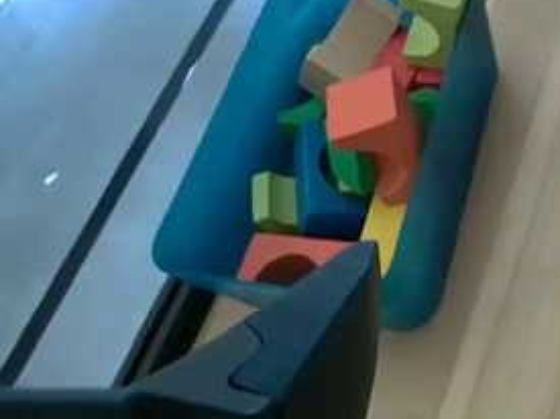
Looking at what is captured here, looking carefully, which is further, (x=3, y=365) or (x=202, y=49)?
(x=202, y=49)

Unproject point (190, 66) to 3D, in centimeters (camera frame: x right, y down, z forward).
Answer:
(-26.2, -44.0, 209.2)

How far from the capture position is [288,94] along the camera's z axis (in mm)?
380

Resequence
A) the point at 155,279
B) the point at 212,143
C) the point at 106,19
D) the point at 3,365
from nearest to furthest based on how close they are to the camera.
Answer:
the point at 212,143 → the point at 155,279 → the point at 3,365 → the point at 106,19

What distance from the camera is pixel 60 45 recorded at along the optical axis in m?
2.540

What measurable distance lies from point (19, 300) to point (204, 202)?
173.9 centimetres

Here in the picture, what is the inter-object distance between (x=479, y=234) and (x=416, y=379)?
7.5 cm

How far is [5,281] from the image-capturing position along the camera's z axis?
2.025 meters

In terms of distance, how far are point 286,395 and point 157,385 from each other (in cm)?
1.2

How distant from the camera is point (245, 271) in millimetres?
339

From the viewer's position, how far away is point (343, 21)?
35.0 centimetres

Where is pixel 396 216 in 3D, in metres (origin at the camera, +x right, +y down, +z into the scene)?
(0.051, 0.003, 0.289)

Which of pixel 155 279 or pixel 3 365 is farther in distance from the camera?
pixel 3 365

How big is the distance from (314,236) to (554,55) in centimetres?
16.4

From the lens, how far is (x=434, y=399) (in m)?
0.290

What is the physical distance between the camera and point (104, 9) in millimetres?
2516

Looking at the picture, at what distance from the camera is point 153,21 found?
2322 millimetres

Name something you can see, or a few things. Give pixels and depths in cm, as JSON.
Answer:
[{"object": "teal bin", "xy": [455, 177], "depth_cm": 30.9}]
